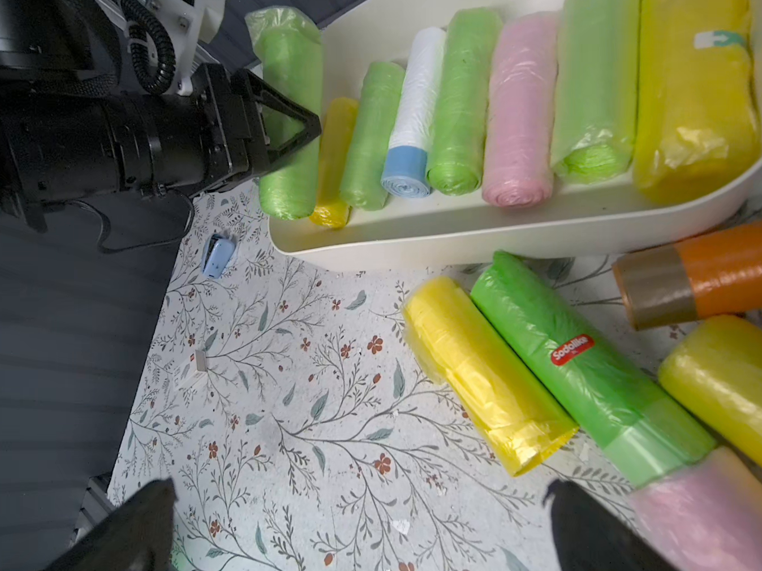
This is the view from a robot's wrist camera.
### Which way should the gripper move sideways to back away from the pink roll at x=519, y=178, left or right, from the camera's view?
left

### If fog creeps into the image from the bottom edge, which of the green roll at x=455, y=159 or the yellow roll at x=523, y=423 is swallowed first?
the yellow roll

